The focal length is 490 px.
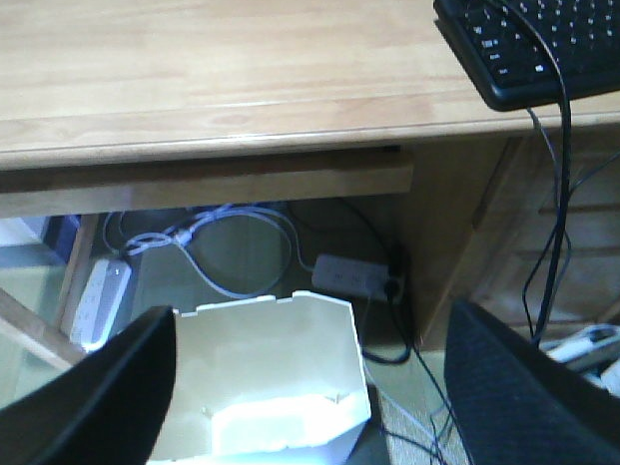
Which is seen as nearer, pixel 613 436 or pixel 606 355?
pixel 613 436

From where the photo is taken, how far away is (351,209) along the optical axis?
1.333m

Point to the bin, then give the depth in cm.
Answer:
[276,391], 95.6 cm

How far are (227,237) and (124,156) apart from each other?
84.5cm

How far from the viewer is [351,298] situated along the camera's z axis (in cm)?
118.6

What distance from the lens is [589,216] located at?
64.3 centimetres

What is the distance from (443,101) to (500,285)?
1.405ft

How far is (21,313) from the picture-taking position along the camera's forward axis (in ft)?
2.957

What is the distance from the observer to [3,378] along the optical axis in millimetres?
1127

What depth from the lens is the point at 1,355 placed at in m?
1.155

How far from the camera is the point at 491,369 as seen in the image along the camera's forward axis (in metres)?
0.097

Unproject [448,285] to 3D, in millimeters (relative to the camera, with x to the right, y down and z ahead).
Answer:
(220, 85, 787)

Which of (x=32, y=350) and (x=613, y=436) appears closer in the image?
(x=613, y=436)

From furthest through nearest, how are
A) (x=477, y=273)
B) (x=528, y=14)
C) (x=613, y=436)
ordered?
(x=477, y=273) > (x=528, y=14) > (x=613, y=436)

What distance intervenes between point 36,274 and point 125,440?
1362 millimetres

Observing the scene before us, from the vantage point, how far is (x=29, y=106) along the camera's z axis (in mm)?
487

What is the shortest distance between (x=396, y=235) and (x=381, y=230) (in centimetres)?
7.0

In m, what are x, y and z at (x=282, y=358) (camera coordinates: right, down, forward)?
(-0.047, 0.211, 0.835)
